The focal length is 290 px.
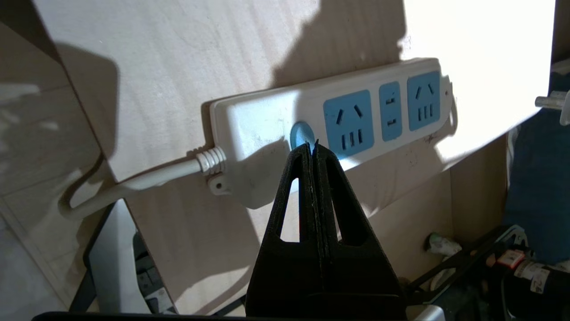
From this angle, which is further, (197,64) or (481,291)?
(481,291)

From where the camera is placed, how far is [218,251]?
0.168m

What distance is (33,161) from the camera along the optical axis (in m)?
0.732

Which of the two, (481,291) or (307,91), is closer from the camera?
(307,91)

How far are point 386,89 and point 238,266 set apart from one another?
0.145 metres

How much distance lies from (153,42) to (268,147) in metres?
0.072

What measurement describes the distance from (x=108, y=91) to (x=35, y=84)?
803 mm

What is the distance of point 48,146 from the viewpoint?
74.1 centimetres

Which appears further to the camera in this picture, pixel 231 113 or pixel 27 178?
pixel 27 178

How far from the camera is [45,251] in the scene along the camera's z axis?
2.578 feet

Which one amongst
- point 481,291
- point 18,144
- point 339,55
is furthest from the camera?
point 18,144

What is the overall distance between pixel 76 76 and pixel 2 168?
847mm

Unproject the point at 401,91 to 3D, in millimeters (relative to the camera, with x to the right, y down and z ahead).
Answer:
(76, -47, 189)

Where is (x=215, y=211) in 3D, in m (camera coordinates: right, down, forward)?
(-0.039, 0.026, 0.160)

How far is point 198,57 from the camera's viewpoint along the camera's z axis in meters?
0.142

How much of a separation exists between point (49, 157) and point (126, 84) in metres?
0.828

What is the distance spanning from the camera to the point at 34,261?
777 mm

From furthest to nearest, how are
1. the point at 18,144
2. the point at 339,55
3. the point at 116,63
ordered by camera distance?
the point at 18,144 > the point at 339,55 > the point at 116,63

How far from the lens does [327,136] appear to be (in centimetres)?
16.4

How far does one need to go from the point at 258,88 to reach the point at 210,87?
2.7 cm

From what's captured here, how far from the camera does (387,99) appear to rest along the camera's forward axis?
184 mm

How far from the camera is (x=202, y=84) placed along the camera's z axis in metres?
0.144

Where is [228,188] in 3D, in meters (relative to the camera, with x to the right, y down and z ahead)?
(-0.029, 0.013, 0.148)
